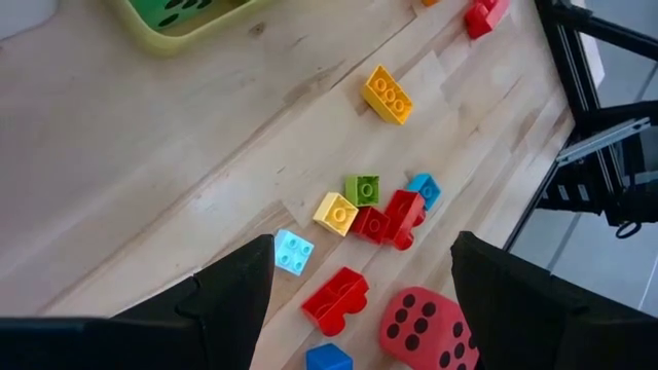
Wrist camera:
If a scanner moves across this frame left to right, which of the light-blue block seen at (x=293, y=250) or the light blue block seen at (x=424, y=185) gets scanned earlier?
[A] the light-blue block
[B] the light blue block
=> A
Sweeping a vertical line from the image's left edge toward its right, would it reach the light blue block seen at (x=424, y=185) before the light-blue block seen at (x=293, y=250)?
[A] no
[B] yes
=> A
With pixel rows counted downward from the top edge, which has the larger row number, the light blue block seen at (x=424, y=185) or the yellow block seen at (x=382, y=93)?
[A] the light blue block
[B] the yellow block
=> A
